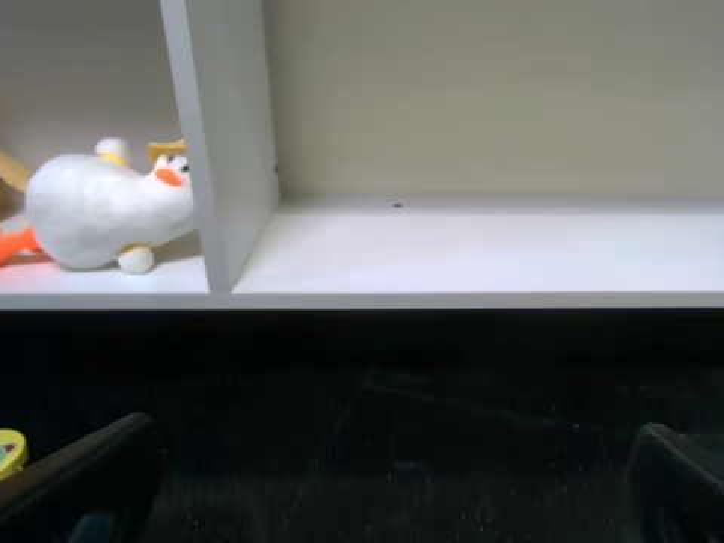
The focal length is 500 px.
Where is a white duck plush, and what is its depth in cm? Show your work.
Position in the image: (107, 211)
Opposite edges: (72, 156), (72, 267)
Span in the image = 267 - 156 = 111 px
Physical span: about 7.4 cm
Distance from the camera = focal length * physical span / span in the image = 500 * 7.4 / 111 = 33.3 cm
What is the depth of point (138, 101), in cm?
42.4
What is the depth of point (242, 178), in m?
0.347
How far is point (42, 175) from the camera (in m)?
0.321
